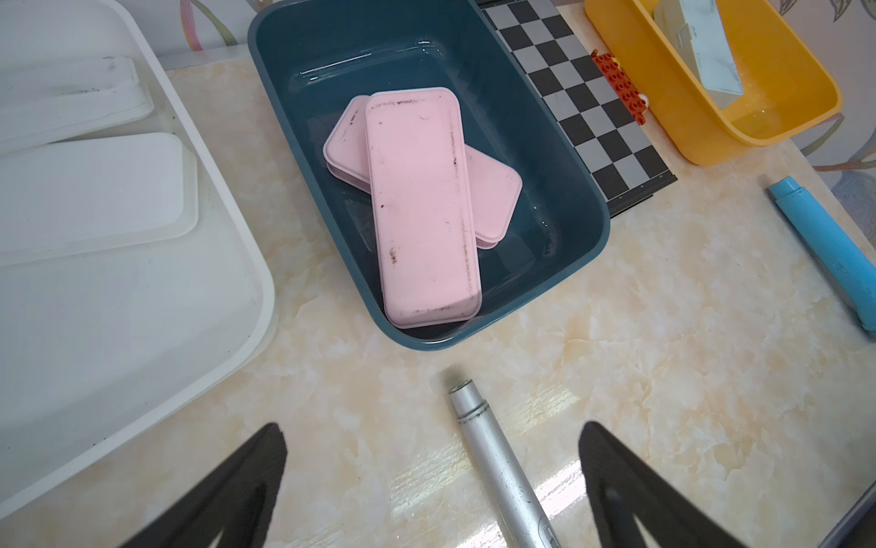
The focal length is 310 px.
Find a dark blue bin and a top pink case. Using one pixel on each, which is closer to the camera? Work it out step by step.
Dark blue bin: at (333, 50), depth: about 35.4 cm
Top pink case: at (424, 225), depth: about 27.2 cm
Depths: 27.2 < 35.4
Closer: top pink case
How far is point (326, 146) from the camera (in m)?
0.31
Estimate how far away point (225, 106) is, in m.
0.34
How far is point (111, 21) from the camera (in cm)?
26.8
